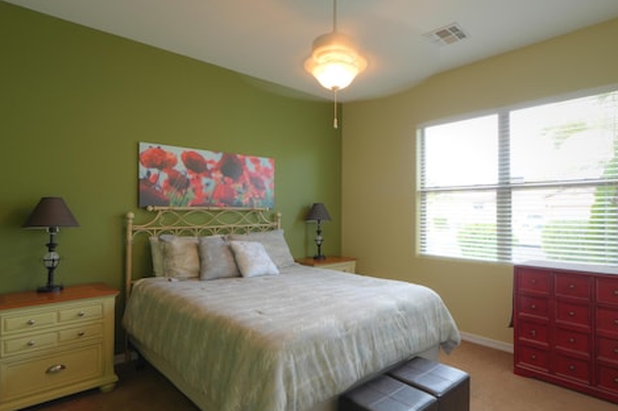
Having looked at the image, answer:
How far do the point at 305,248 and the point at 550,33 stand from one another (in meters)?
3.32

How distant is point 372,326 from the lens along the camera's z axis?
2.00 meters

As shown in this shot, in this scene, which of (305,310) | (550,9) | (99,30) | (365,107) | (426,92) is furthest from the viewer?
(365,107)

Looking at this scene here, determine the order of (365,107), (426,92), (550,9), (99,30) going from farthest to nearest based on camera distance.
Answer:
(365,107)
(426,92)
(99,30)
(550,9)

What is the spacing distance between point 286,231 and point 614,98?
338 cm

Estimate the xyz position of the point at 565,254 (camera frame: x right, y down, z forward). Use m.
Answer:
(2.21, 0.43, 2.90)

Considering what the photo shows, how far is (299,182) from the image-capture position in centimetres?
447

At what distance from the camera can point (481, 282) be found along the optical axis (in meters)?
3.44

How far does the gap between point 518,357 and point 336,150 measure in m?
3.20

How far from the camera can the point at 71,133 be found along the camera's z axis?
3.03 m

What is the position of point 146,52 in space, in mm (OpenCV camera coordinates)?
(-1462, -1398, 3385)

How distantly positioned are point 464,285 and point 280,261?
76.0 inches

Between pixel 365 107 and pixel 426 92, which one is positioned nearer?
pixel 426 92

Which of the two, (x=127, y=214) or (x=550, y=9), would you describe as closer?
(x=550, y=9)

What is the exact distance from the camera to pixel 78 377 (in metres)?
2.58

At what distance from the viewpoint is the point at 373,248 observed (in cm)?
452

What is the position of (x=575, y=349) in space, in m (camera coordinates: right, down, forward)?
(1.97, 1.07, 2.48)

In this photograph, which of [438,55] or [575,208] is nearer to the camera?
[575,208]

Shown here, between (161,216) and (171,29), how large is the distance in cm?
162

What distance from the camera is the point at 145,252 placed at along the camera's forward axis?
334cm

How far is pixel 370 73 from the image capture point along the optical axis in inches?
148

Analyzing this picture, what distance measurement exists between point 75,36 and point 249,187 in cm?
194

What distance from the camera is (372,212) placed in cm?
454
